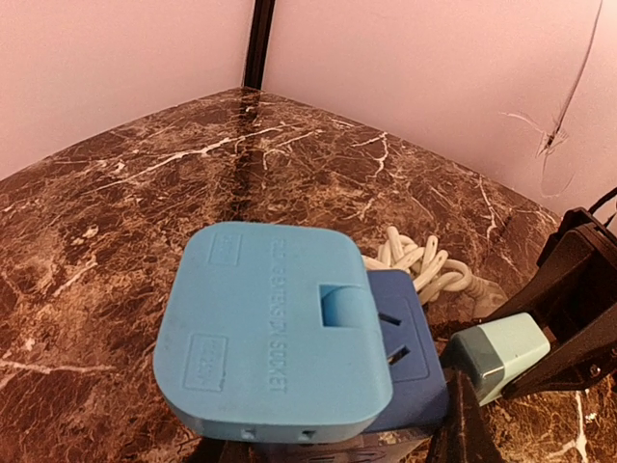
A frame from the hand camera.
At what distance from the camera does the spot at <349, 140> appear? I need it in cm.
46.6 centimetres
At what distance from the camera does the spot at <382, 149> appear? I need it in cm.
46.5 centimetres
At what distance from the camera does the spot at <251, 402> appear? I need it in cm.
6.1 centimetres
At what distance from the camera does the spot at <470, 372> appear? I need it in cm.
10.7 centimetres
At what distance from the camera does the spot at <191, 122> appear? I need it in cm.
42.7 centimetres
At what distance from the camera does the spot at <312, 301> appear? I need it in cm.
8.3 centimetres
